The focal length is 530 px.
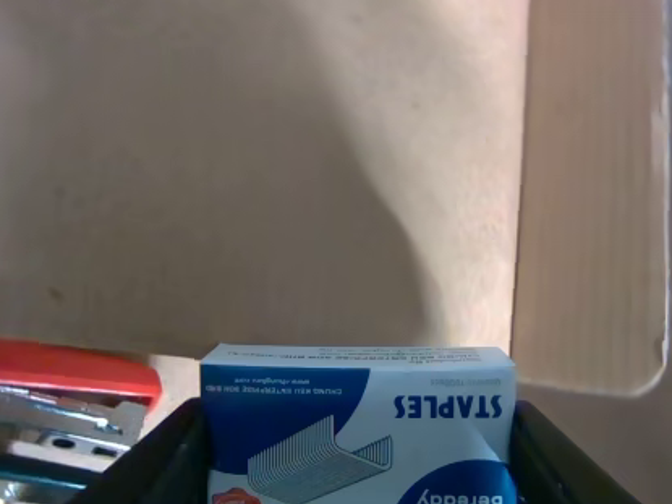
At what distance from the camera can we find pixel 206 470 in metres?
0.087

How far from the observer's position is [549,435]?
0.078 metres

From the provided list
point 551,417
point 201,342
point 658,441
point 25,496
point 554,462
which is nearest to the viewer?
point 554,462

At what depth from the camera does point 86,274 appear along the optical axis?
0.174 metres

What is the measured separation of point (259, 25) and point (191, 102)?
0.149 feet

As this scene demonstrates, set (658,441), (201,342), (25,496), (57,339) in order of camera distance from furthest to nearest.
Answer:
(658,441) > (201,342) > (57,339) > (25,496)

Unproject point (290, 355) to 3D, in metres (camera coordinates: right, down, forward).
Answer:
(-0.008, 0.018, 0.090)

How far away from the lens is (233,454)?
82mm

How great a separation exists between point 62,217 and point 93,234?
0.010 m

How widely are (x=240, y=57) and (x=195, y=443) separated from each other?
16.4 cm

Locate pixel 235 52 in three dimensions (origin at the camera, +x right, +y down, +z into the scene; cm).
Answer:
(-3.9, -7.8, 20.6)

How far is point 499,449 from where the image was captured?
0.265 ft

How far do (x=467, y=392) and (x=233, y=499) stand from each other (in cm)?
4.0

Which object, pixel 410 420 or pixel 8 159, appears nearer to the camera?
pixel 410 420

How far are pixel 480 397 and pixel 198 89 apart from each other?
16.1cm

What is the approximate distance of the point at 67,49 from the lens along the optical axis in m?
0.178

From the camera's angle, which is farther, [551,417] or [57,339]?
[551,417]

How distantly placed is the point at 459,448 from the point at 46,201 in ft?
0.496

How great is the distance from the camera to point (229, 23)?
20.5cm

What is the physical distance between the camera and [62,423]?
14.8 cm

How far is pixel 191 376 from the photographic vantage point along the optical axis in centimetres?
18.8

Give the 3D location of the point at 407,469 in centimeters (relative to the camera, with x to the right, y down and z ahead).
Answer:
(1.1, 3.3, 8.0)

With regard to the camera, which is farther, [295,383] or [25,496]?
[25,496]
